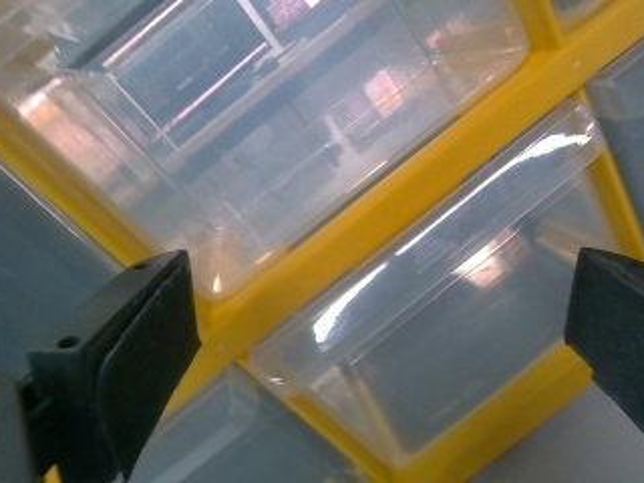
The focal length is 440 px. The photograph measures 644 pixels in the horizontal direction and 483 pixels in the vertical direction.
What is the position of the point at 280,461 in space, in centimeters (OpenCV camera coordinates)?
(-1.4, 7.7, 15.3)

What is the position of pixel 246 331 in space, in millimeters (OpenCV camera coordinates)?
(-20, 24, 120)

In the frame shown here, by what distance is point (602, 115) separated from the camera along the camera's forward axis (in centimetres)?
12.1

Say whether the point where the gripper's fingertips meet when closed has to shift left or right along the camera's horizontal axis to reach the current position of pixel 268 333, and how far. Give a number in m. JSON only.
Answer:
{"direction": "left", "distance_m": 0.028}

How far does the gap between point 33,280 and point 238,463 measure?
0.110m

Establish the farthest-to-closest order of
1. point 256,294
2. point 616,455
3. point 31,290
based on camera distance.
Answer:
point 31,290 > point 616,455 > point 256,294

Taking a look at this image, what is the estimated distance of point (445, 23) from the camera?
0.121 metres

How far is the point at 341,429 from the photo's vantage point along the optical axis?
0.147 m

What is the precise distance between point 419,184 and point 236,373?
0.074 m

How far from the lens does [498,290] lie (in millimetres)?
149

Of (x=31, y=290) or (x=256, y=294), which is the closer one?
(x=256, y=294)

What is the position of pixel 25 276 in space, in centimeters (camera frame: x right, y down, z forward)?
(-11.9, 1.4, 17.7)

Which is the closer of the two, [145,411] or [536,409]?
[145,411]

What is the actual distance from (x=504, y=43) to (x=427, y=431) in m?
0.133

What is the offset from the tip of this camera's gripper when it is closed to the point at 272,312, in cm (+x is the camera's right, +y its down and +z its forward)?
(-2.7, 1.2, 0.7)

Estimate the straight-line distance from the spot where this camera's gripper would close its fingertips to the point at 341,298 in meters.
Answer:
0.015

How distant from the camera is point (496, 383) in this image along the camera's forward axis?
160 mm

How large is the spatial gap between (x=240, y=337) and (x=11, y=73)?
0.259ft

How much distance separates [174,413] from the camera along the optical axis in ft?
0.407

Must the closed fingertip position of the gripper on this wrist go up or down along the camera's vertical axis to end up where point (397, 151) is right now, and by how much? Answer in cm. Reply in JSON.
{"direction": "up", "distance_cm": 3.3}

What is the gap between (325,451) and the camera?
153 mm

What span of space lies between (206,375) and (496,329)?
100 millimetres

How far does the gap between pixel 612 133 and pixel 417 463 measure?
0.130 metres

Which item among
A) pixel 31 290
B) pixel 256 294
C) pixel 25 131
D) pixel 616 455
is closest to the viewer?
pixel 25 131

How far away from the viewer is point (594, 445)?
0.487 feet

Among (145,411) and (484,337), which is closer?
(145,411)

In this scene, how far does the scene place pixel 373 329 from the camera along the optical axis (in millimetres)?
123
